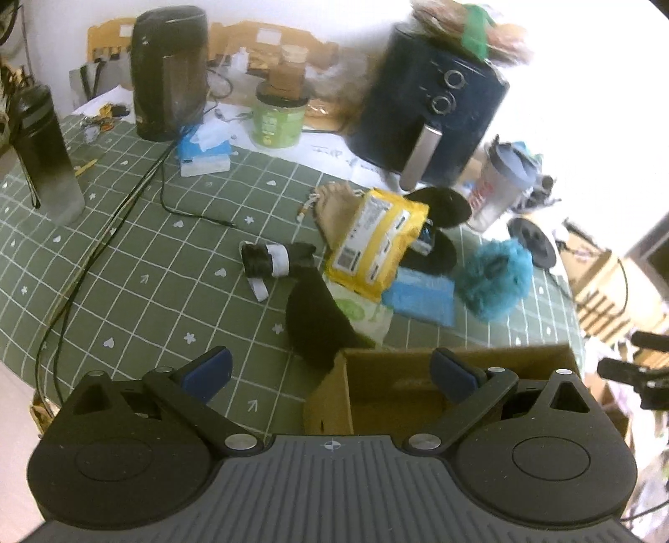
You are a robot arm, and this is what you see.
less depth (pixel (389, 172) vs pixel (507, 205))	pixel (507, 205)
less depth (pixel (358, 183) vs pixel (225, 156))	pixel (225, 156)
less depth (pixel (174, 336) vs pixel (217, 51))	pixel (174, 336)
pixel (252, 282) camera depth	15.1 inches
